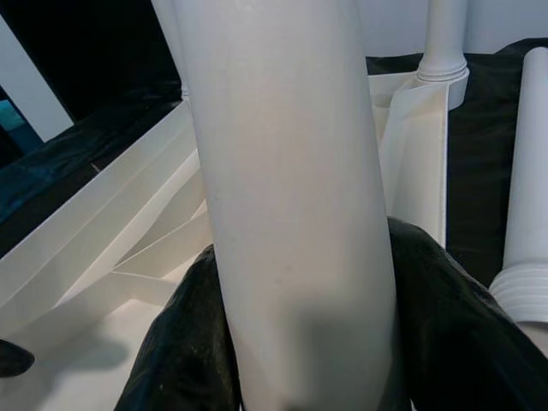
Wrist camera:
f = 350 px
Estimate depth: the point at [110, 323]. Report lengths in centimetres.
23.5cm.

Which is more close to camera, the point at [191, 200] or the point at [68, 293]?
The point at [68, 293].

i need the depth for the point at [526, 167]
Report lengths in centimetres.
28.6cm.

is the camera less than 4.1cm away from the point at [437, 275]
No.

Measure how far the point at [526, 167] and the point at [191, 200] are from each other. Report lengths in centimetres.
29.2cm.

